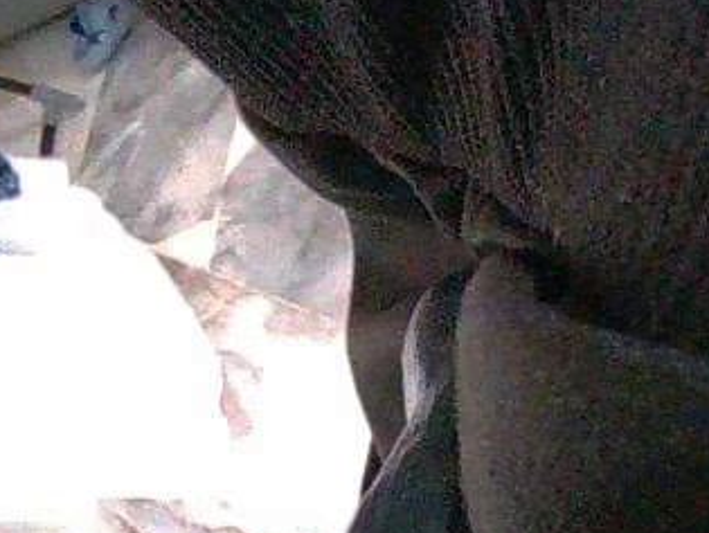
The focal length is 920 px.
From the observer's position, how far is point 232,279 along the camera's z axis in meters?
1.053

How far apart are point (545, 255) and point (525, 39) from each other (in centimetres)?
1.3

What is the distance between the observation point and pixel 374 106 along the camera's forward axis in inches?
2.46

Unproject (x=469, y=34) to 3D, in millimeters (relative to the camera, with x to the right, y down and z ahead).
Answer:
(7, -14, 56)

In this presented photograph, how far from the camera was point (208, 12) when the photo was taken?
0.062 metres

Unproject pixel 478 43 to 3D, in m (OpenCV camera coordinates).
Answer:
(0.008, -0.014, 0.056)

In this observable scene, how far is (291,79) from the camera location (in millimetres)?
65

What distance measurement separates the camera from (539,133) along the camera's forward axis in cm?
5.5

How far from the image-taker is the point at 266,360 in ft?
3.247

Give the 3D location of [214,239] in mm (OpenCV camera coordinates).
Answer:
(-158, -31, 1090)

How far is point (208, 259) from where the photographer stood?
1.087m

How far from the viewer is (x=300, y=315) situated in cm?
97.6

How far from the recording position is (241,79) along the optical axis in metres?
0.067
